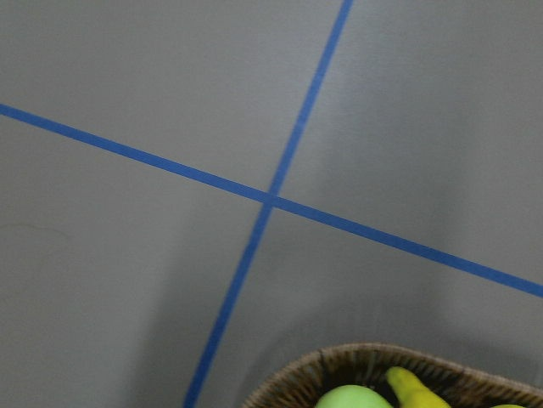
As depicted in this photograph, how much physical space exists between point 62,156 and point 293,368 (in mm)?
267

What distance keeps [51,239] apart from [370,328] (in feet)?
0.911

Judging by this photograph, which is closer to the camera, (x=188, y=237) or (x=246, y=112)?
(x=188, y=237)

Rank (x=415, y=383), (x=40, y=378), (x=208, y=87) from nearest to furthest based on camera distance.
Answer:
(x=415, y=383) < (x=40, y=378) < (x=208, y=87)

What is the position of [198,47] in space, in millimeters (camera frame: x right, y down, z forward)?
(-71, -149, 376)

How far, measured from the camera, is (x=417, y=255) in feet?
1.094

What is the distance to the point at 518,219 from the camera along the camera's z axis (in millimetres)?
342

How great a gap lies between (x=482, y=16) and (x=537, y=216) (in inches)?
8.02

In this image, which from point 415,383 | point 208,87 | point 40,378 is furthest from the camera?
point 208,87

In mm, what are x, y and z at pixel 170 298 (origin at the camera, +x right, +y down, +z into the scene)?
(-84, 79, 323)

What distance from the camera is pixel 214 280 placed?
1.071 ft

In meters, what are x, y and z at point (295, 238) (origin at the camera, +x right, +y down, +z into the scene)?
(0.021, 0.031, 0.335)

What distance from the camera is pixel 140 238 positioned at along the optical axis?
0.333 m

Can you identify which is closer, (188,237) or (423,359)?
(423,359)

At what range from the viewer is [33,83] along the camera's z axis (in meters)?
0.365

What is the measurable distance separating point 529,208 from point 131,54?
39.0 centimetres

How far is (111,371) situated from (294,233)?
7.25 inches

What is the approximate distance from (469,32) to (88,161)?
1.254 ft

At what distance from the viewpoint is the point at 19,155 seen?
348 millimetres

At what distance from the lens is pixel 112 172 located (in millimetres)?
346

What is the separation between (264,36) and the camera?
0.380 metres

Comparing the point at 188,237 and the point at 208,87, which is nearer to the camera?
the point at 188,237

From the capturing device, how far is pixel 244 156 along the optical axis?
35.1cm
